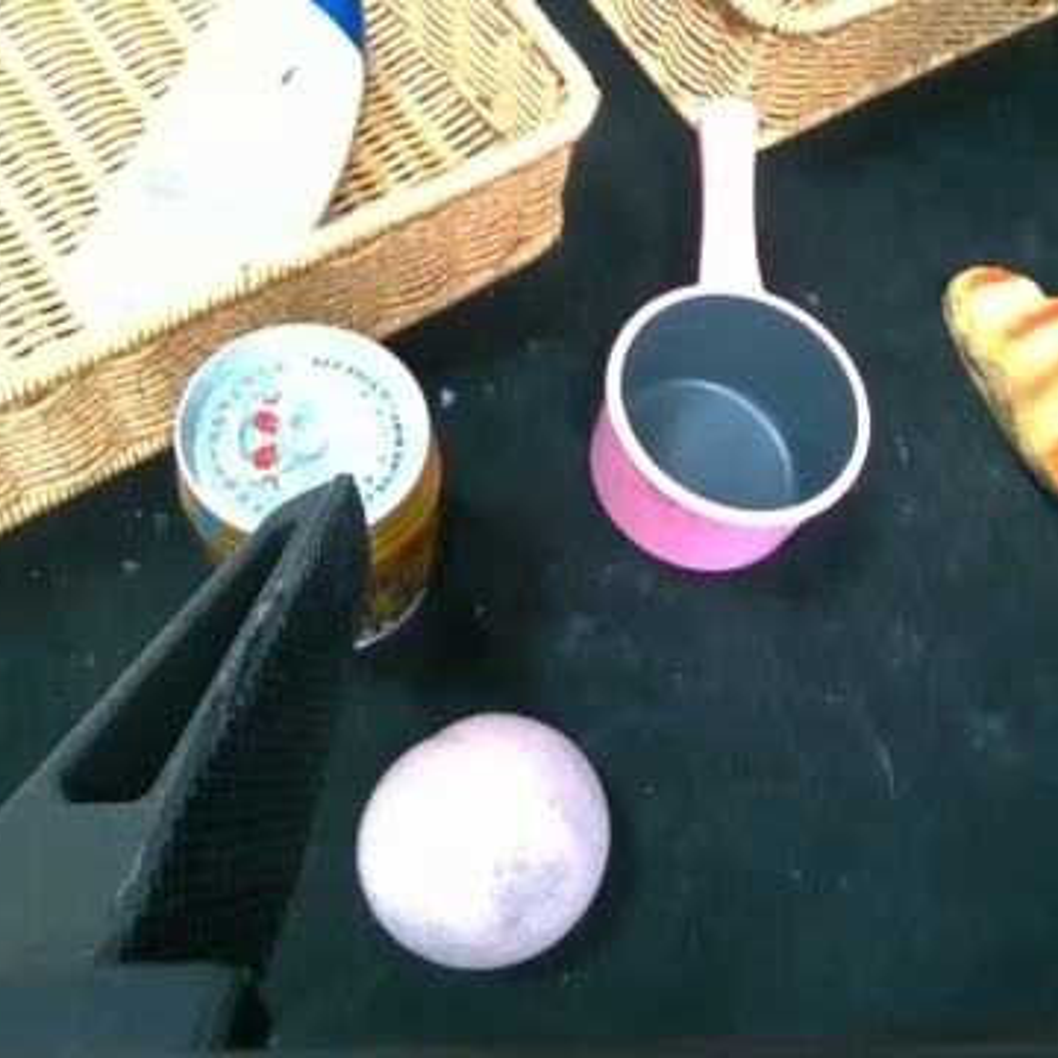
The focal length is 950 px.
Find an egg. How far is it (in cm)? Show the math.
Position in the image: (486, 827)
Edges: (368, 903), (599, 787)
Span in the image = √((599 - 368)² + (903 - 787)²) = 258 px
True span ≈ 6.7 cm
Distance from the camera = focal length × true span / span in the image = 950 × 6.7 / 258 = 24.7 cm
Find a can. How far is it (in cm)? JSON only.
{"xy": [301, 412], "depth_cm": 23.7}
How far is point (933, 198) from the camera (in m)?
0.437
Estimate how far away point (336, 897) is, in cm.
27.3
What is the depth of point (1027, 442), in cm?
37.9
